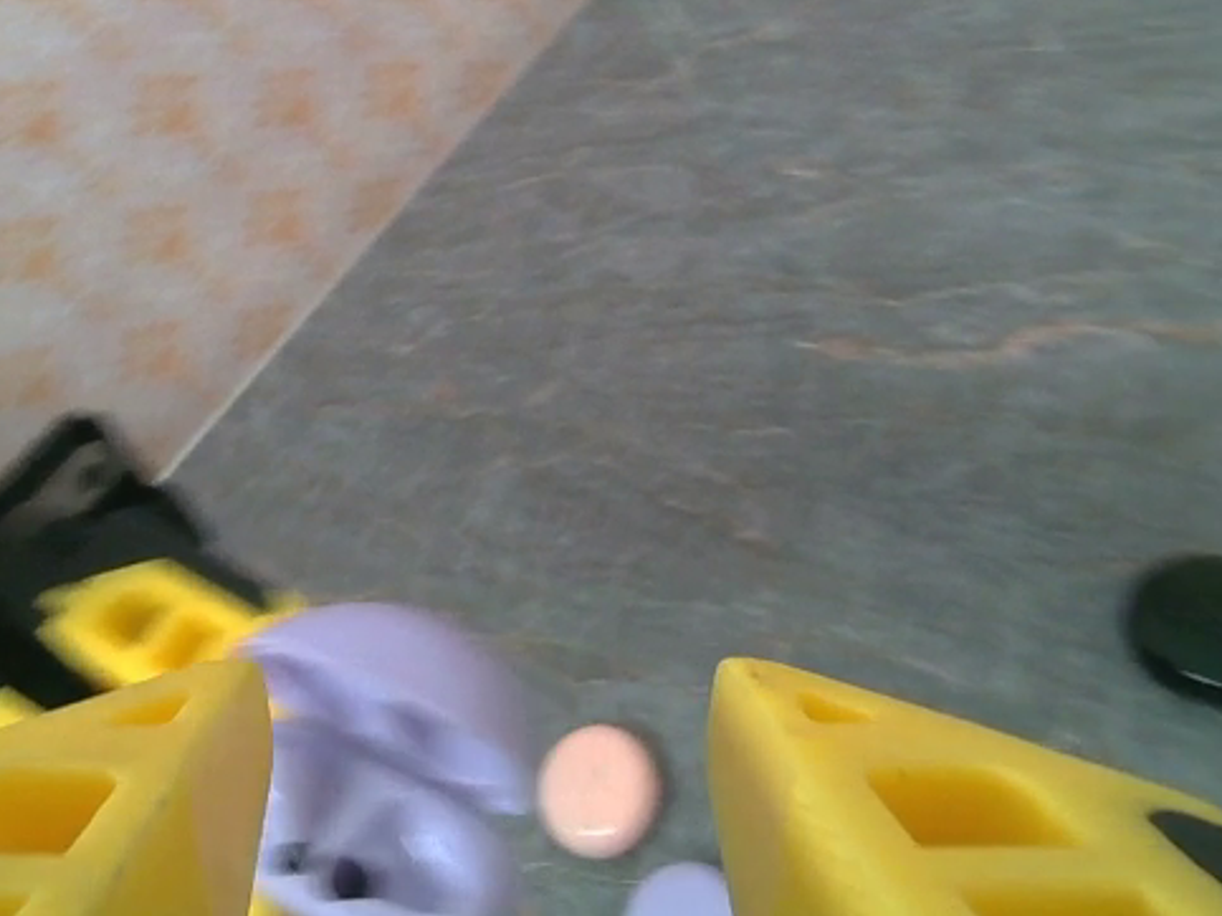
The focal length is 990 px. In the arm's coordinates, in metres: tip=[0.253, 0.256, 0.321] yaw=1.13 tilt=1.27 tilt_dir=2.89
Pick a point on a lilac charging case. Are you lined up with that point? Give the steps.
Lilac charging case: at (401, 737)
Where the gripper would land if it went straight down: below the image
Offset right in the image ~ -0.034 m
Offset up in the image ~ 0.015 m
Image right, in the arm's axes = (cos(yaw), sin(yaw)) = (cos(1.13), sin(1.13)) = (0.427, 0.904)
Image up, in the arm's axes = (-sin(yaw), cos(yaw)) = (-0.904, 0.427)
Move = offset right * image right + offset up * image up = -0.034 * (0.427, 0.904) + 0.015 * (-0.904, 0.427) = (-0.028, -0.024) m
New position = tip + move = (0.253, 0.256) + (-0.028, -0.024) = (0.225, 0.232) m
Length of the move = sqrt((-0.028)**2 + (-0.024)**2) = 0.037 m
Lined up (within 0.02 m)? 0.037 >= 0.02, so no
